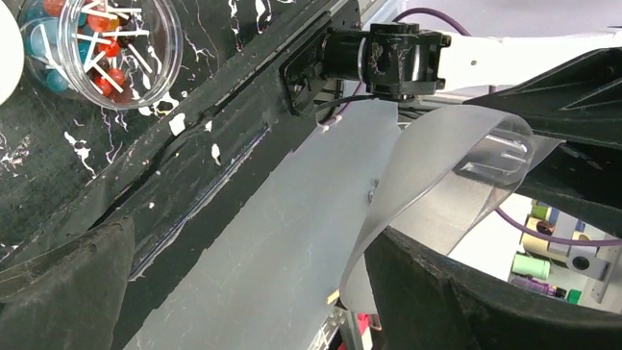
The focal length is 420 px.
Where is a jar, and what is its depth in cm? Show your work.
Pixel: (97, 20)
Opposite edges: (26, 57), (180, 27)
Span in pixels = sqrt((180 - 26)**2 + (57 - 27)**2) = 157 px
Real span ~ 10.0 cm
Distance = focal length * real span / span in pixels = 420 * 10.0 / 157 = 26.8 cm
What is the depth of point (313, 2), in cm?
51.5
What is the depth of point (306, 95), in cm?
53.3
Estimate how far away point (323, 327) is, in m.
0.775
